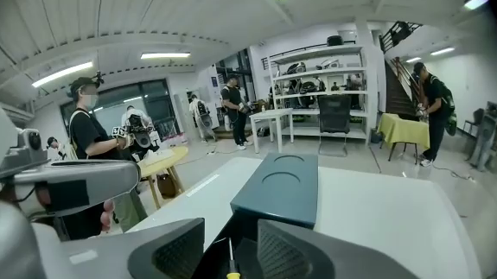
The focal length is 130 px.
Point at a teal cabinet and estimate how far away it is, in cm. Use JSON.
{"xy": [278, 187], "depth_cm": 25.3}
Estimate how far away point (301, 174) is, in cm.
27.1
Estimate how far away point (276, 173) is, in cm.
30.3
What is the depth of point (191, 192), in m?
0.429
